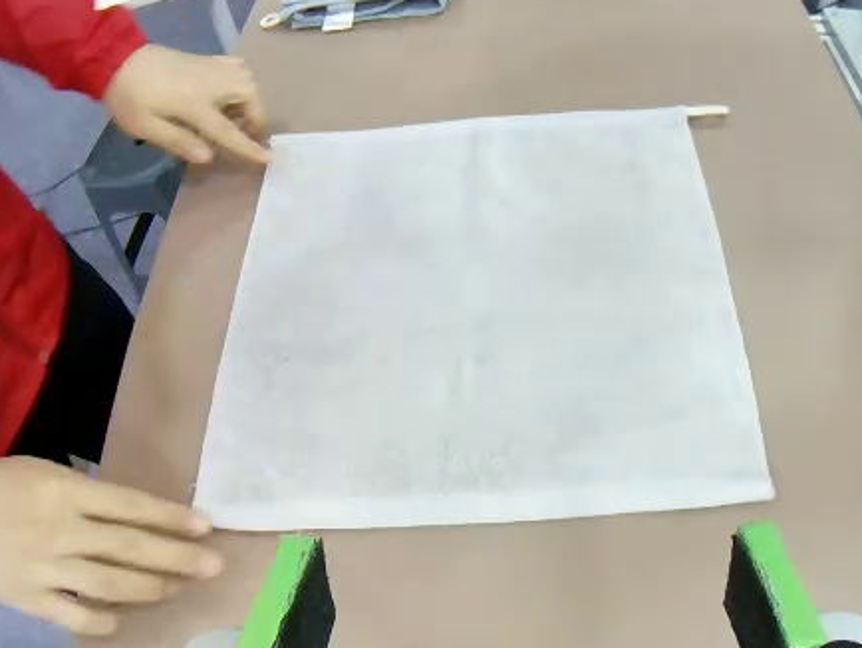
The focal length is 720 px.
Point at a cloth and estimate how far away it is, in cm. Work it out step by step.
Position in the image: (483, 323)
Edges: (228, 338), (731, 304)
Apparent span = √((731 − 228)² + (338 − 304)²) = 504 px
Physical span ≈ 34.9 cm
Depth = focal length × physical span ÷ apparent span = 720 × 34.9 ÷ 504 = 49.9 cm
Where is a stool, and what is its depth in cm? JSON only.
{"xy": [130, 177], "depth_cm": 122.3}
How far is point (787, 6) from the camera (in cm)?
65.5
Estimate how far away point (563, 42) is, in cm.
63.0
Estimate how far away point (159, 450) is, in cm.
43.7
